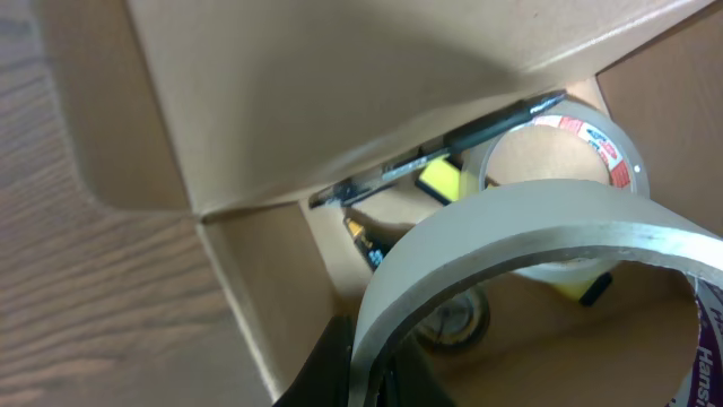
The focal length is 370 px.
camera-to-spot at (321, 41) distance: 12.0 cm
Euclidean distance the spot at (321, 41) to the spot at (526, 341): 19.4 cm
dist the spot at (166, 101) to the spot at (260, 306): 8.2 cm
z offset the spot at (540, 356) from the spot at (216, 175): 7.3 cm
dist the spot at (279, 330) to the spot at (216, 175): 6.4 cm
